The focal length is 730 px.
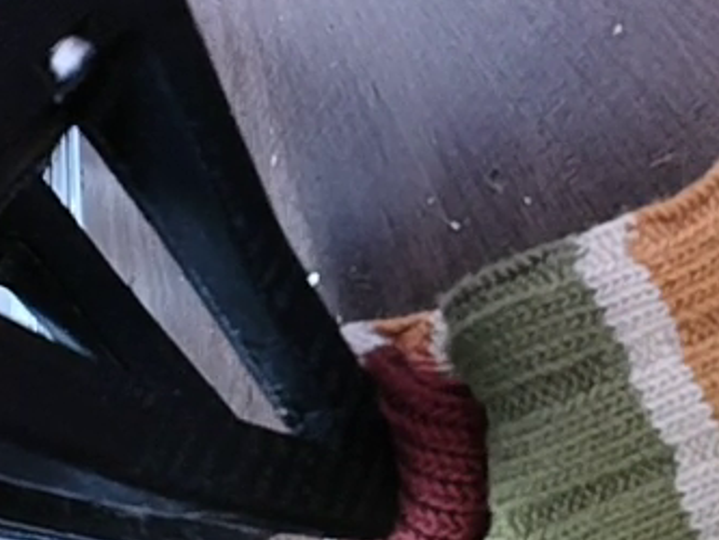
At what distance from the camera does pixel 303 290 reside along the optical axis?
0.288 feet

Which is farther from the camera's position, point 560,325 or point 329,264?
point 329,264

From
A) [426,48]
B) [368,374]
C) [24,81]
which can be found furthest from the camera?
[426,48]

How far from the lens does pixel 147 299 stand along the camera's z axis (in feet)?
0.688

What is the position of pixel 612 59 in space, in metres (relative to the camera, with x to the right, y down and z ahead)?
(0.031, -0.026, 0.085)

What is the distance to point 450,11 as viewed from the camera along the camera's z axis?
0.366 feet

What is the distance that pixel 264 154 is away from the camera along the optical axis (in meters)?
0.157

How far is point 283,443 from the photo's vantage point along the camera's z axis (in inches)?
3.09

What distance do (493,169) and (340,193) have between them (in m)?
0.038

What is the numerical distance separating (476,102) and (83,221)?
0.699ft

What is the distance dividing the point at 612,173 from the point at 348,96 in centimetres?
6.2

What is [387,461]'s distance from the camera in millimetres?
90

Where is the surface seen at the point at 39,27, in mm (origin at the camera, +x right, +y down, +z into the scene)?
(-31, -23, 63)

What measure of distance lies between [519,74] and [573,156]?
0.016 m

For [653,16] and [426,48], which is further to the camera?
[426,48]

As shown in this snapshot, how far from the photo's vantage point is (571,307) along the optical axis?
76mm

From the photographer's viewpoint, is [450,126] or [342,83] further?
[342,83]

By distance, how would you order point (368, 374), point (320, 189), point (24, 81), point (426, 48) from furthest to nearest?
point (320, 189), point (426, 48), point (368, 374), point (24, 81)

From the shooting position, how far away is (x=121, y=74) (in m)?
0.078

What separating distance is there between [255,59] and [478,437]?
0.373 ft

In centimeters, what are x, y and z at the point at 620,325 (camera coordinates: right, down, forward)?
(2.7, 0.6, 7.2)

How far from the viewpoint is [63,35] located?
66 millimetres
